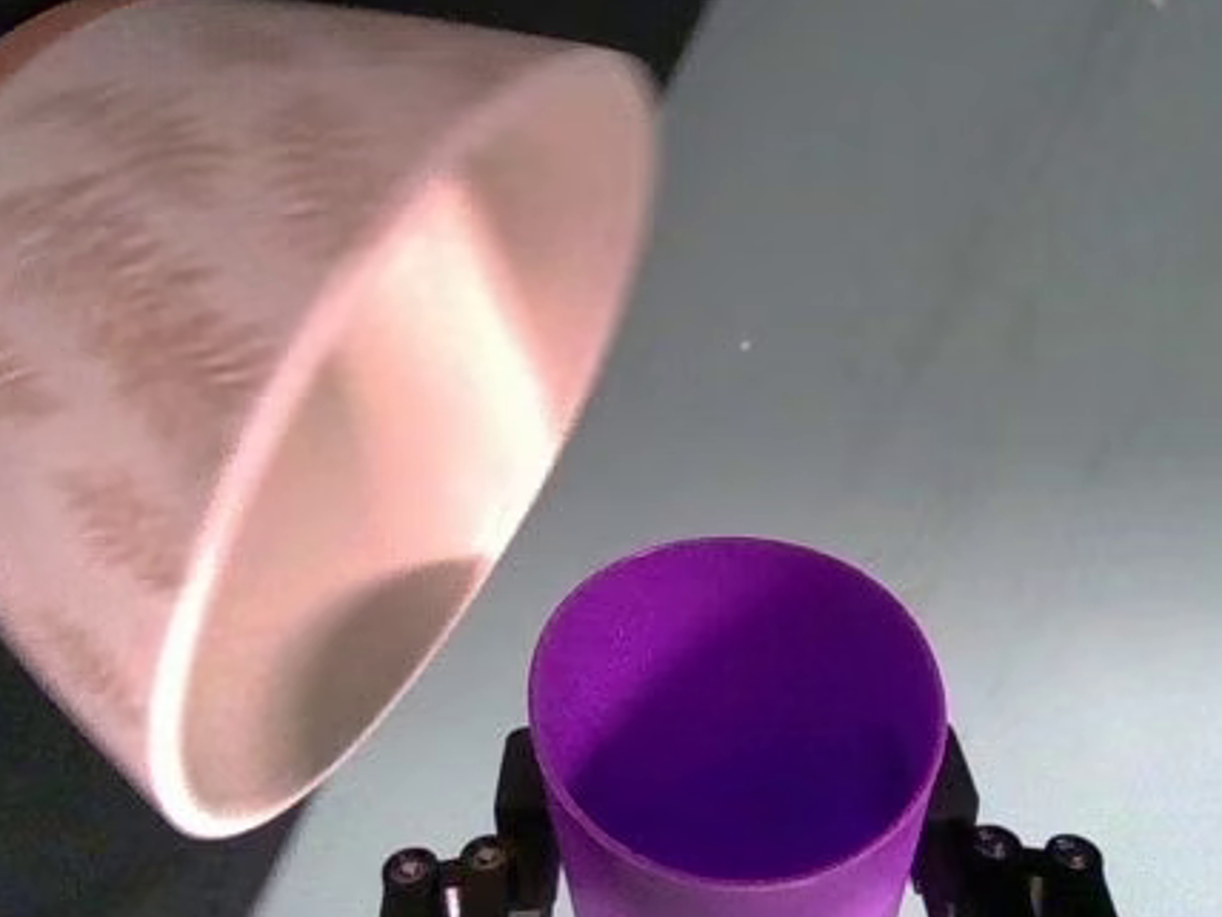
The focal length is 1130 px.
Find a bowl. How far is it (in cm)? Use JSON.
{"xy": [84, 295], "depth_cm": 13.2}
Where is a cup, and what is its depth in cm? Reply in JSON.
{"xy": [735, 767], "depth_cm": 16.4}
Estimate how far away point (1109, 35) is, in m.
0.730
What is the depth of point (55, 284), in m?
0.134
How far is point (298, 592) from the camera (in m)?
0.219
